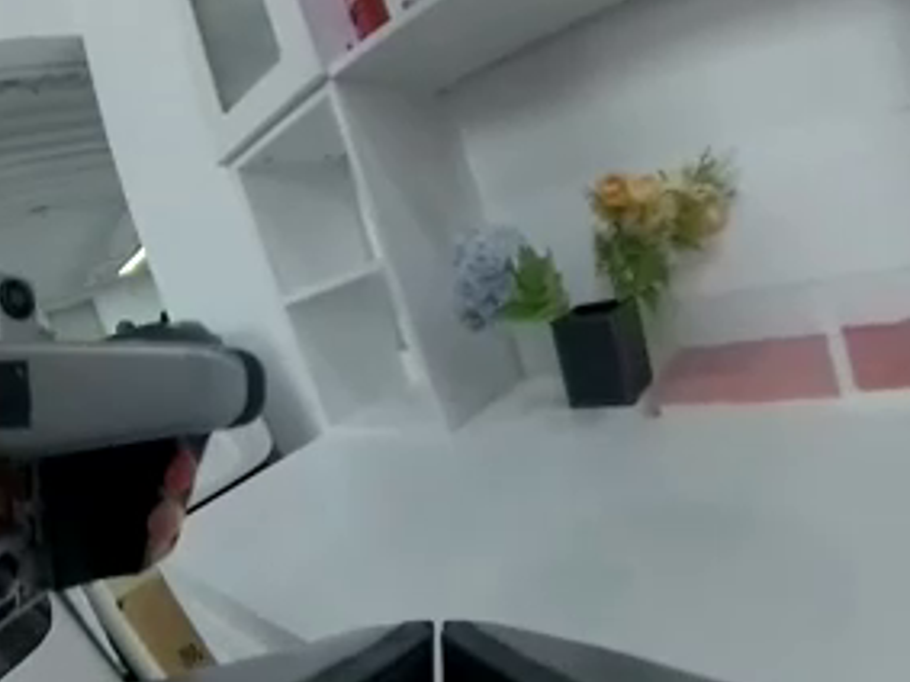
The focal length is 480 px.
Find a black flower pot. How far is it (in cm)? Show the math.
Location: (599, 339)
Edges: (562, 364), (644, 346)
Span in pixels = √((644 - 562)² + (364 - 346)²) = 84 px
Real span ≈ 10.1 cm
Distance = focal length · real span / span in pixels = 480 · 10.1 / 84 = 57.7 cm
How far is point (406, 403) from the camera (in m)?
0.846
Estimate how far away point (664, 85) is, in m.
0.545
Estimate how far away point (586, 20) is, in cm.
56.2
